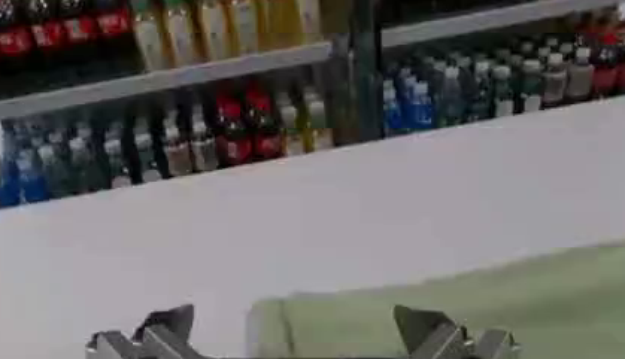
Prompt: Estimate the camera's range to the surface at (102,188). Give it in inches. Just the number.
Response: 46

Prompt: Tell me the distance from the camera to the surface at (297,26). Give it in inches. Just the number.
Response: 45

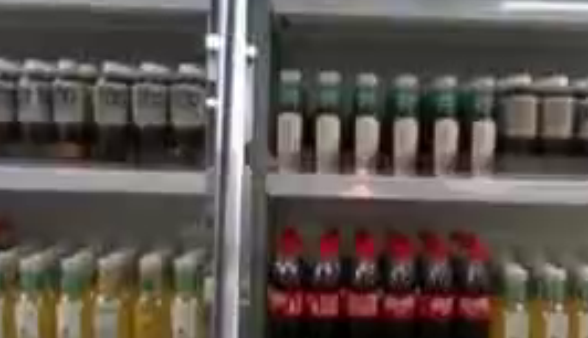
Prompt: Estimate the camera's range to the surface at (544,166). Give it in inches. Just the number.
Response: 56

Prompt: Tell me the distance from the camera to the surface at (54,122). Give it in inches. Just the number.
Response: 57

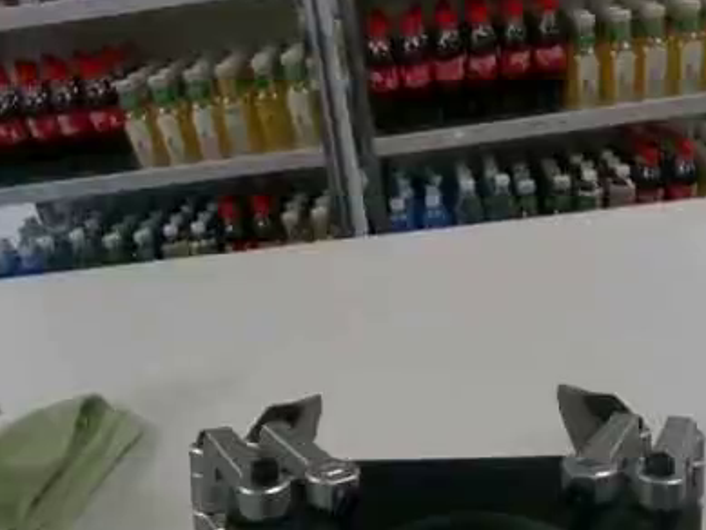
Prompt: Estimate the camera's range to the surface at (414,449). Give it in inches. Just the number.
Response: 14

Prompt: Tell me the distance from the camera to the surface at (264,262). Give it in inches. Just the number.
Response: 26

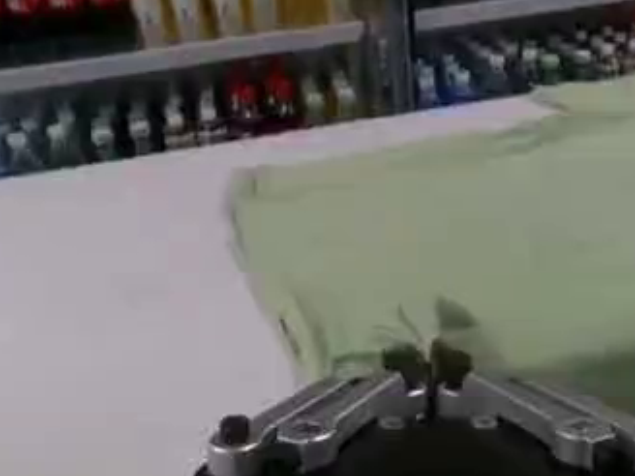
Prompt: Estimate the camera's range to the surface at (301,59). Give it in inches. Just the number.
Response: 59

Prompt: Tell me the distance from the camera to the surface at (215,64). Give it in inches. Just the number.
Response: 58

